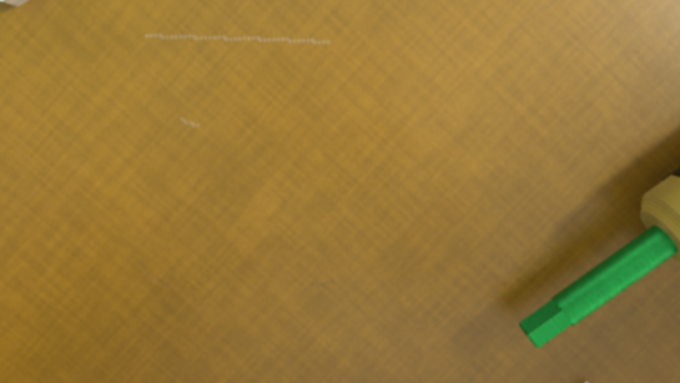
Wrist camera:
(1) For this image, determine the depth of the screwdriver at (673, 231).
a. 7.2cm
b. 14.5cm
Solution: b.
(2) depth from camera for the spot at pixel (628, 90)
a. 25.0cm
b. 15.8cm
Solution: b.
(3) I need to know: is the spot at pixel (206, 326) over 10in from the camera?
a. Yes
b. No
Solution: b.
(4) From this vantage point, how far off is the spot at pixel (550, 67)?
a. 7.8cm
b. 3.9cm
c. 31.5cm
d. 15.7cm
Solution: d.
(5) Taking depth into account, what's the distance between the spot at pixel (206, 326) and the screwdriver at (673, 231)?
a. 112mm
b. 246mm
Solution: a.
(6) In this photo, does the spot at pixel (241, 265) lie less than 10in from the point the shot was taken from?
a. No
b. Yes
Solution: b.
